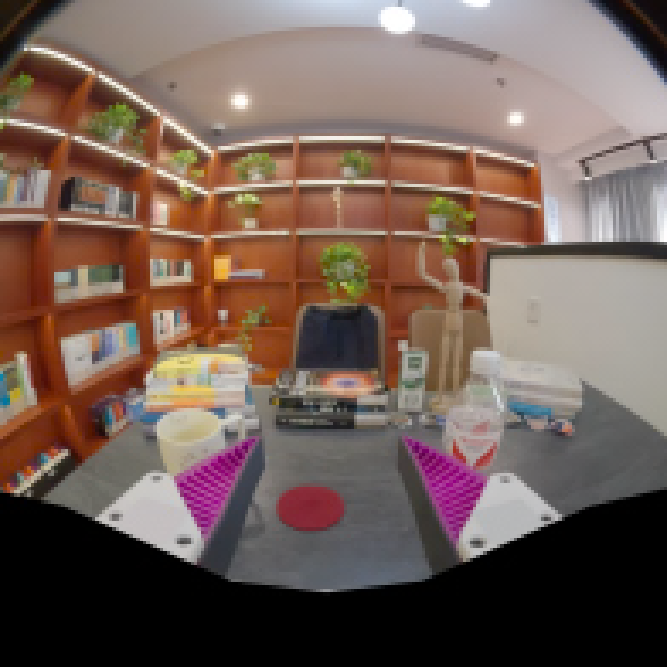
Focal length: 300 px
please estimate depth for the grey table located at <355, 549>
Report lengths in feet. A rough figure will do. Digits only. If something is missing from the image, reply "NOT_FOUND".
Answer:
1
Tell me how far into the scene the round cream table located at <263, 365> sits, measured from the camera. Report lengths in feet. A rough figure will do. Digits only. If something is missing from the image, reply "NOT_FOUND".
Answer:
NOT_FOUND
